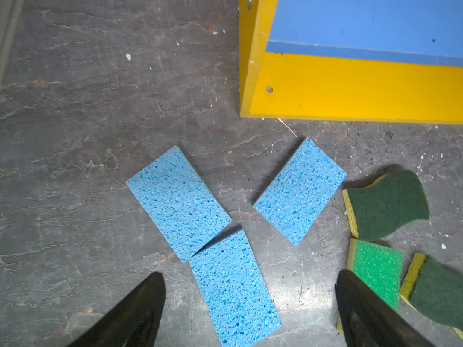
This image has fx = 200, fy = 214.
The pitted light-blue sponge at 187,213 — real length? 11.8 cm
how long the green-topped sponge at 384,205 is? 11.4 cm
